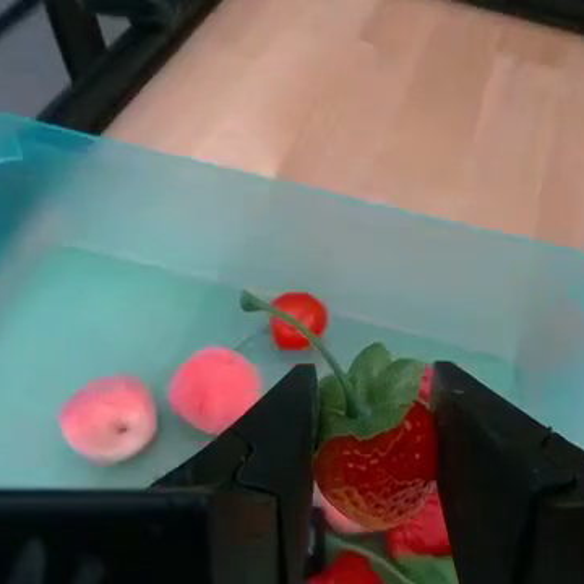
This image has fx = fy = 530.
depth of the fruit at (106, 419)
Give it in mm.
187mm
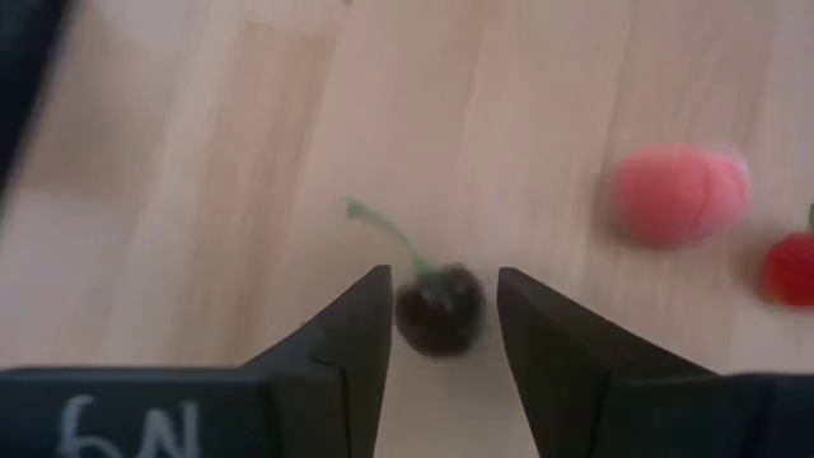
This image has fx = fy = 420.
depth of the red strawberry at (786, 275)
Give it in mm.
117mm
